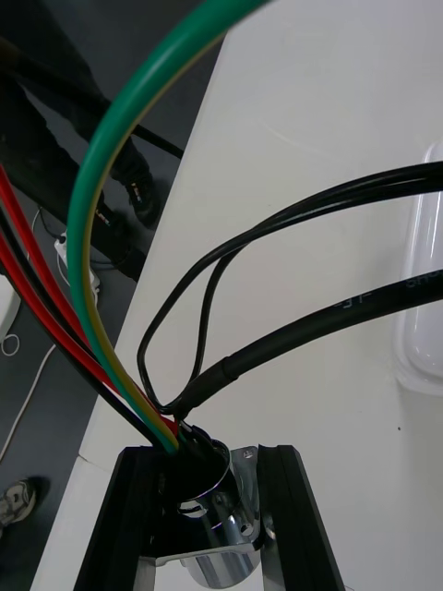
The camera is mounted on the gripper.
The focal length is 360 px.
the camera and the point at (222, 480) less than 0.06 m apart?
Answer: No
From the camera, how far is the point at (370, 468) in m? Roughly is fine.
Answer: 0.24 m
Range to the point at (291, 402) in m? Roughly is fine.
Answer: 0.28 m
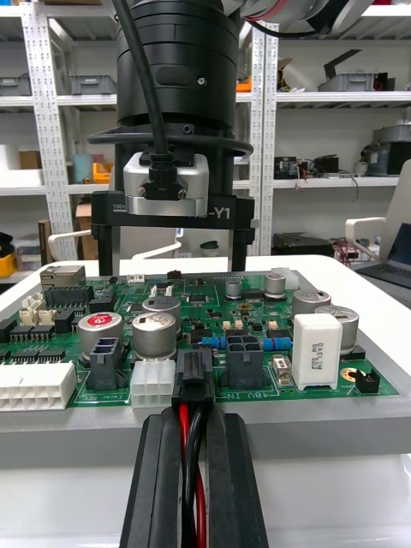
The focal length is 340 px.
the camera and the white block at (316, 351) less than 0.3 m apart?
Answer: Yes
From the camera, how far is the white connector at (152, 384) in m? Roughly is fine.
Answer: 0.11 m
Range to the black socket at (242, 354) in m? Roughly is fine.
Answer: 0.12 m
